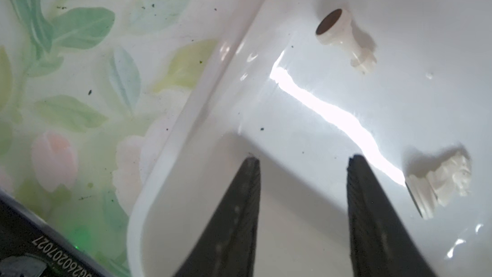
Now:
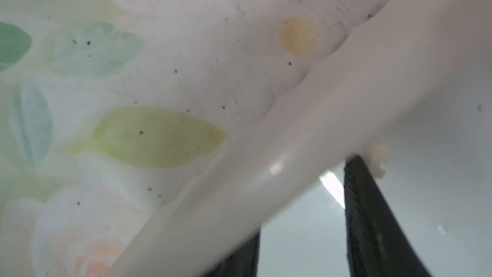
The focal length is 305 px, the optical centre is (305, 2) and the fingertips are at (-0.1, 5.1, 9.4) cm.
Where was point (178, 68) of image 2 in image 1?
[217, 6]
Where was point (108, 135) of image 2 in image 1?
[178, 70]
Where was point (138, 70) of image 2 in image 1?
[189, 16]
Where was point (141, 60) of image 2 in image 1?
[191, 8]
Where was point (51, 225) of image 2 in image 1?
[150, 152]
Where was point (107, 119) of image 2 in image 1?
[175, 58]
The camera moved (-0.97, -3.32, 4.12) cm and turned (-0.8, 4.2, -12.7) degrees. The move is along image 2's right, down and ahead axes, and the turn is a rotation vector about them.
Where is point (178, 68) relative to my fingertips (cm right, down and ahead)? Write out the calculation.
Same point in image 1: (217, 6)
Lens distortion: small
Without the rotation = (217, 6) rotated by (0.8, -4.2, 12.7) degrees = (194, -21)
Shift in y = -21 - 68 = -89 px
Pixels from centre = -21 - 2 = -23 px
Depth = (focal length · move down - pixels from centre · move ahead) / shift = (305 · (-3.32) - (-23) · 4.12) / (-89) = (-1012.6 - (-94.76)) / (-89) = -917.84 / (-89) = 10.3 cm
Right of the camera = (x - centre x) · depth / focal length = (178 - 305) · 10.3 / 305 = -4.3 cm
Down from the camera = (y - centre y) · depth / focal length = (68 - 2) · 10.3 / 305 = 2.2 cm
From the fingertips = (right, down, depth) - fingertips = (-4.3, 2.2, 10.3) - (-0.1, 5.1, 9.4) = (-4.2, -2.9, 0.9) cm
Would the fingertips close on that exact spot? no
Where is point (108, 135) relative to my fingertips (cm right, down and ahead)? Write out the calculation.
Same point in image 1: (178, 70)
Lens distortion: small
Without the rotation = (178, 70) rotated by (0.8, -4.2, 12.7) degrees = (139, 35)
Shift in y = 35 - 135 = -100 px
Pixels from centre = 35 - 2 = 33 px
Depth = (focal length · move down - pixels from centre · move ahead) / shift = (305 · (-3.32) - 33 · 4.12) / (-100) = (-1012.6 - 135.96) / (-100) = -1148.56 / (-100) = 11.5 cm
Right of the camera ≈ -7.4 cm
Down from the camera ≈ 4.7 cm
From the fingertips = (right, down, depth) - fingertips = (-7.4, 4.7, 11.5) - (-0.1, 5.1, 9.4) = (-7.3, -0.4, 2.1) cm
Would the fingertips close on that exact spot? no
